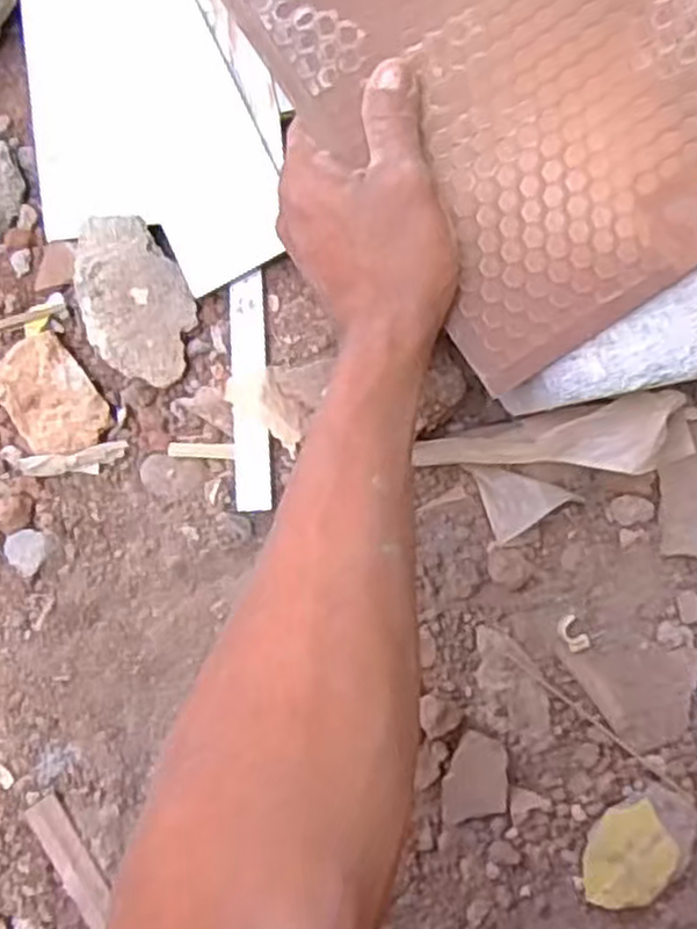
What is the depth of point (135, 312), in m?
0.472
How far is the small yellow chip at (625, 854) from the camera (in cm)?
44.3
